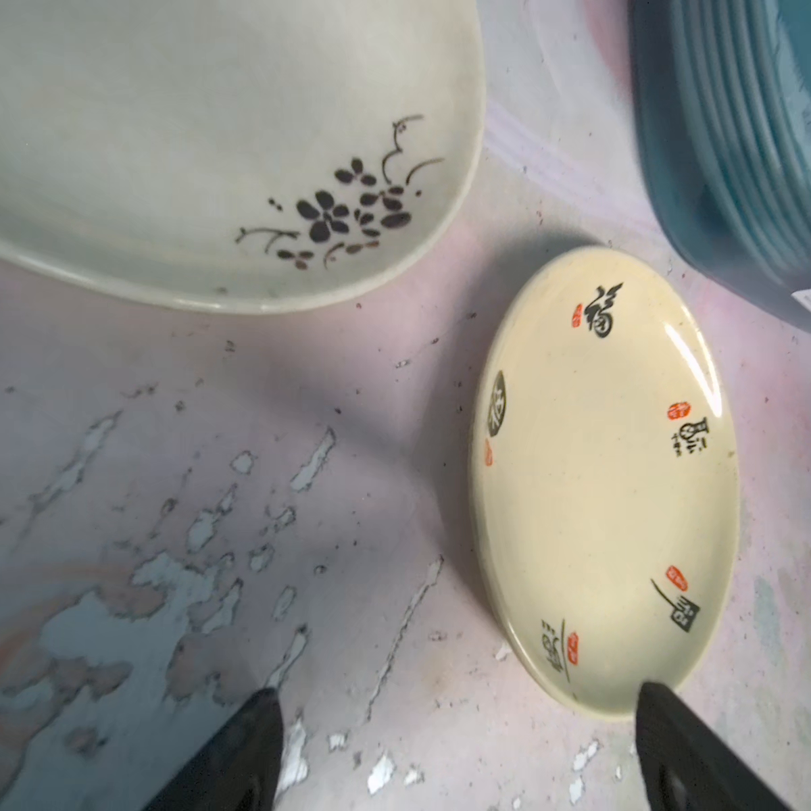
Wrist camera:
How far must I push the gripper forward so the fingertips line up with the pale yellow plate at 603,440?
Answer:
~98 mm
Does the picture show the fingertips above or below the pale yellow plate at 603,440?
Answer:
below
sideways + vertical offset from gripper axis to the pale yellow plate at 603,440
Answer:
right: 57 mm, up: 4 mm
